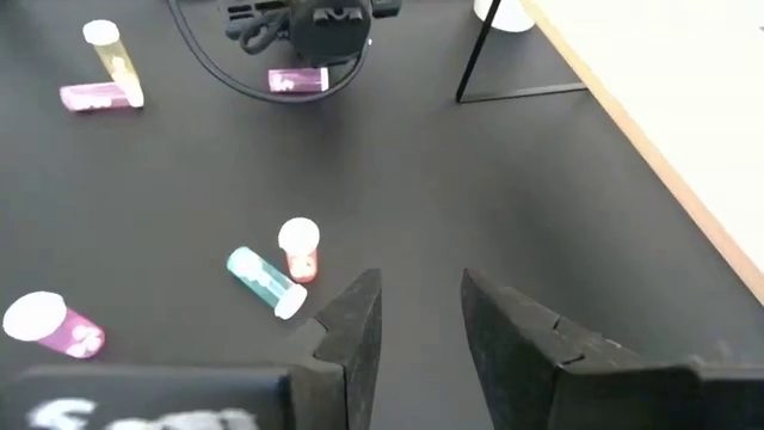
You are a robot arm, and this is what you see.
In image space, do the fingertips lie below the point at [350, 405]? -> no
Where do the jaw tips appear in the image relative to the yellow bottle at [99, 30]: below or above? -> below
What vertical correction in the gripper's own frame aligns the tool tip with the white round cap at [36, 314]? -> down 7.4 centimeters
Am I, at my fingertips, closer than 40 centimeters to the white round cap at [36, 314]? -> yes
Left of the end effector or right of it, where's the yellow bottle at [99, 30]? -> left
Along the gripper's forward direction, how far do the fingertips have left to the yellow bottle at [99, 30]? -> 29.4 centimeters
